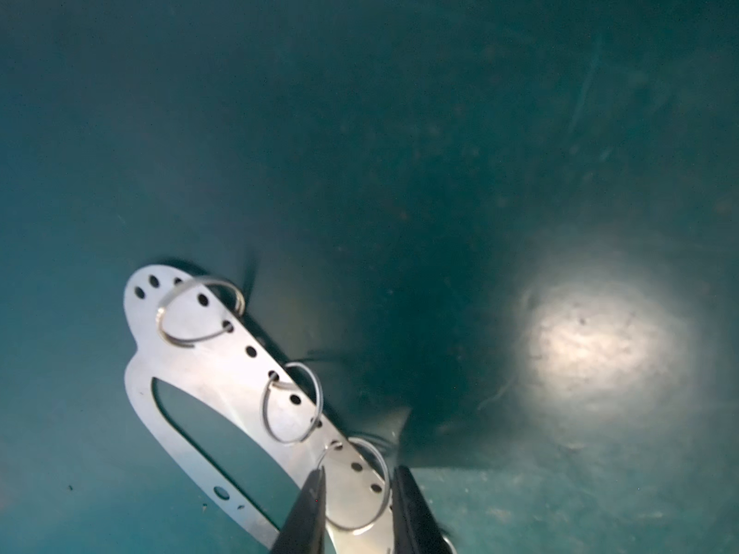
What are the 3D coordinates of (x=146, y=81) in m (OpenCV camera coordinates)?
(-0.054, -0.044, 0.077)

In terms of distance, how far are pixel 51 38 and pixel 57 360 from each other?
111 millimetres

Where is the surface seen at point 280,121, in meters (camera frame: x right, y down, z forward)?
(-0.021, -0.032, 0.073)

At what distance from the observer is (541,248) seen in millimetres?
68

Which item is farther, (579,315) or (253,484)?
(253,484)

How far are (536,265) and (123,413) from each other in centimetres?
16.2

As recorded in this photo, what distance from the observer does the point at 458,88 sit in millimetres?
63

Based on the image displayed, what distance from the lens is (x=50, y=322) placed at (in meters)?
0.115

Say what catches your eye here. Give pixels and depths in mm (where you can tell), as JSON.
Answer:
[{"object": "keyring", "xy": [264, 412]}, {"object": "mat", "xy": [447, 145], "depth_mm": 66}]

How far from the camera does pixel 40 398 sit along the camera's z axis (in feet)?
0.445

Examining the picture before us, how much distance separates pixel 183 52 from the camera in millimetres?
73

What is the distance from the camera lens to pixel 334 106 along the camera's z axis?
69 millimetres

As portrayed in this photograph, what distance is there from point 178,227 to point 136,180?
1.6cm

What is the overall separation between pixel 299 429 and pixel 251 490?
4.7 cm

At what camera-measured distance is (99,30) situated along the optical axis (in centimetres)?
7.6

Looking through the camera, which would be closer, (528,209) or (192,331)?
(528,209)

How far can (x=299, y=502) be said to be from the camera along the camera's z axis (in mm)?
73

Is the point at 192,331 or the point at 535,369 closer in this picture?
the point at 535,369
